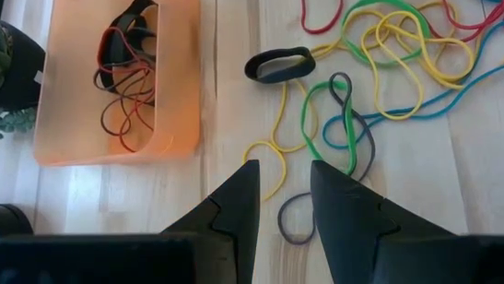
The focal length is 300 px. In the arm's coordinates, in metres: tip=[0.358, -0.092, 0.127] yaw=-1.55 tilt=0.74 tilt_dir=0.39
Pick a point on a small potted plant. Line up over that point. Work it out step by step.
Small potted plant: at (3, 56)
Where the gripper would land: (325, 197)
Gap right in the picture ~ -0.291 m
Gap up in the picture ~ 0.136 m
Picture right, in the arm's axes = (cos(yaw), sin(yaw)) = (cos(-1.55), sin(-1.55)) = (0.021, -1.000)
Picture up, in the arm's axes = (-sin(yaw), cos(yaw)) = (1.000, 0.021)
Move = gap right * picture right + gap up * picture up = -0.291 * (0.021, -1.000) + 0.136 * (1.000, 0.021) = (0.130, 0.294) m
Goal = tip + move = (0.358, -0.092) + (0.130, 0.294) = (0.488, 0.202) m
Distance to move = sqrt(0.130**2 + 0.294**2) = 0.321 m
Lined up before moving (within 0.02 m)? 0.321 >= 0.02, so no
